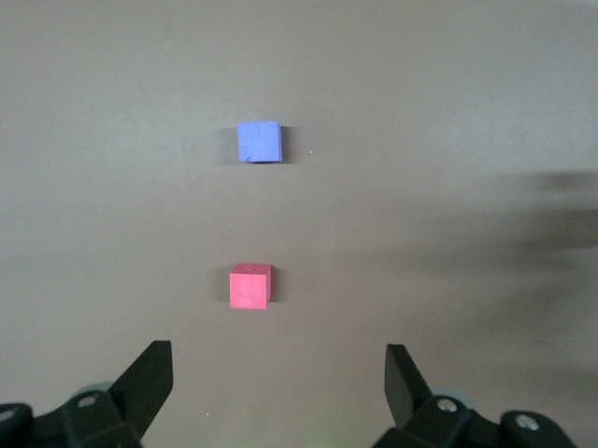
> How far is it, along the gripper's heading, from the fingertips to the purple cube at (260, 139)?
401 mm
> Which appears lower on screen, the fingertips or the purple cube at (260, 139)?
the fingertips
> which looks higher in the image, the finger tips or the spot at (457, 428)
the finger tips
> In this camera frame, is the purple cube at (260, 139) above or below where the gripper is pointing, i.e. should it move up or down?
up
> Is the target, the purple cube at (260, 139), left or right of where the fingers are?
left
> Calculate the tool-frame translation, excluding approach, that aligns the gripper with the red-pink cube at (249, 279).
left 74 mm, down 57 mm
